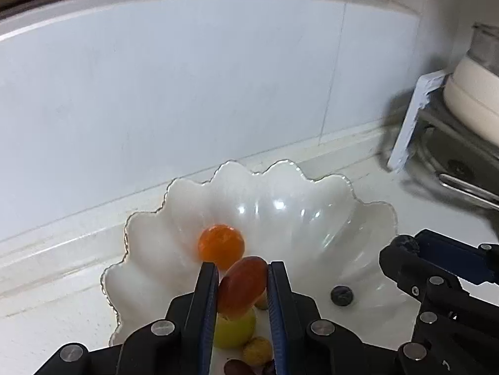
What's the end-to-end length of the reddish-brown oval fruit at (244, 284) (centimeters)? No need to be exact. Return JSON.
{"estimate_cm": 3}
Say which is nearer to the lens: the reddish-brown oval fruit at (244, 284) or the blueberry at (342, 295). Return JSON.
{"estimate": "reddish-brown oval fruit"}
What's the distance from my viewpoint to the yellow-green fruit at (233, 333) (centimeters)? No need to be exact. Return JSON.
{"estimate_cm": 22}
